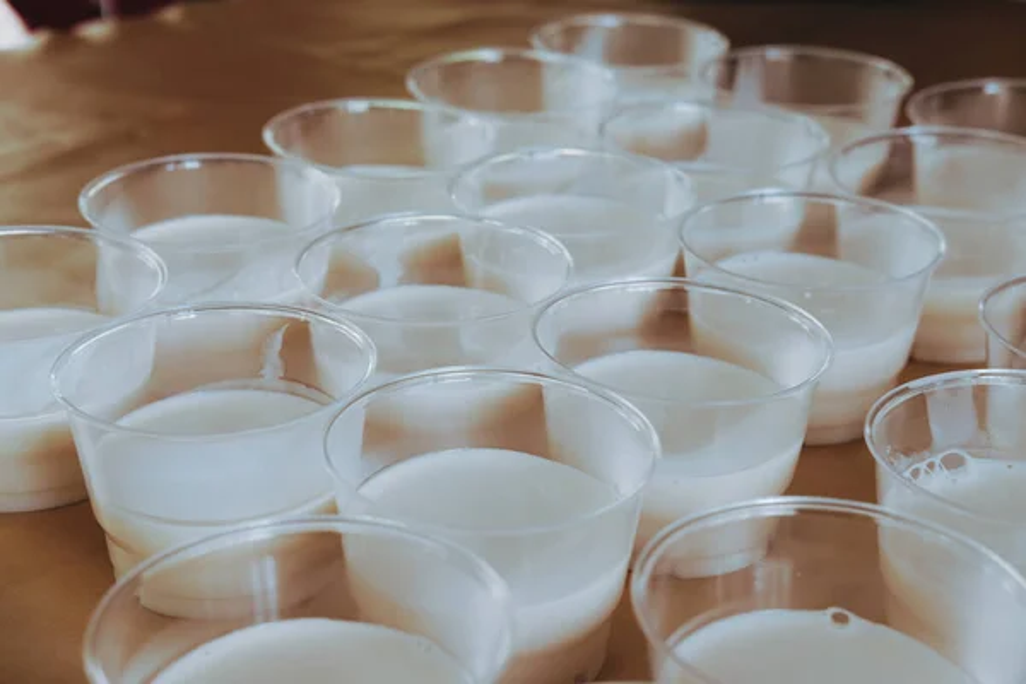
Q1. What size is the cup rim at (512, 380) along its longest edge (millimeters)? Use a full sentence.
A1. The estimated length of the cup rim at (512, 380) is 90 mm.

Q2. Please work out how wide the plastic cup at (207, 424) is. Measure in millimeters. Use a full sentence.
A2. Side to side, the width of the plastic cup at (207, 424) is about 92 mm.

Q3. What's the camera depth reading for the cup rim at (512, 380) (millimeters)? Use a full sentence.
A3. The camera's distance to the cup rim at (512, 380) comes out to 579 mm.

